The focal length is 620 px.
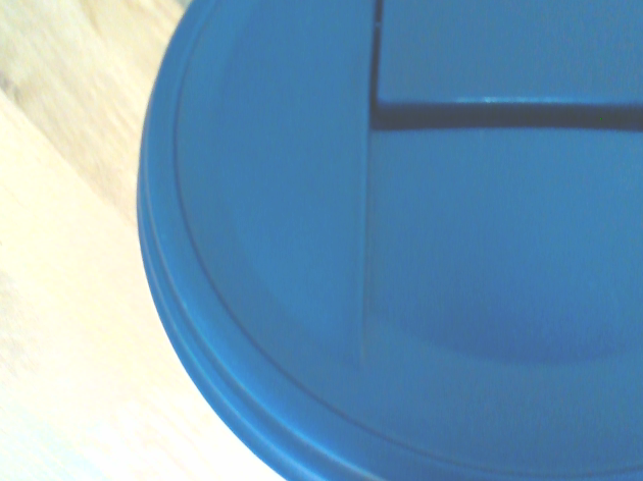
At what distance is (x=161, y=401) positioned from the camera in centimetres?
34.8

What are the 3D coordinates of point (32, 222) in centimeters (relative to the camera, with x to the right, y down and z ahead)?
(-14.2, -0.9, 30.8)

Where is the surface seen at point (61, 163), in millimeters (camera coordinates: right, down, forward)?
(-126, -37, 302)

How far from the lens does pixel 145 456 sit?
356 millimetres

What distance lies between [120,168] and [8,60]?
2.67 inches

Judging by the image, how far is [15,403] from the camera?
1.091ft

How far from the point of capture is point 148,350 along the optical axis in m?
0.337

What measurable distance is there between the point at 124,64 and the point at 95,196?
66 mm

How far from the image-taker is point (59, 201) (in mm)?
307

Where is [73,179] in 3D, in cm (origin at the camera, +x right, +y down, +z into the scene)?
(-12.1, -3.0, 30.5)

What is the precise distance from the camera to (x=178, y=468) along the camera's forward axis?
36.2 centimetres

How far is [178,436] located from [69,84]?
0.200 meters

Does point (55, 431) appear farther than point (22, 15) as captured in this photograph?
Yes

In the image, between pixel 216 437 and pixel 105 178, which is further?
pixel 216 437

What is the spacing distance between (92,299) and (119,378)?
4.8 cm

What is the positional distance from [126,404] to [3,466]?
0.246 feet

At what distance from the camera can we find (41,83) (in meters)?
0.291

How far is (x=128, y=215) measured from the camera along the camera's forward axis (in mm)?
315

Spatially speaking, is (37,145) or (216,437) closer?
(37,145)

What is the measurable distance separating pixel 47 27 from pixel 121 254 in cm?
11.2

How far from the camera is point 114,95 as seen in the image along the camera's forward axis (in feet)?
0.979
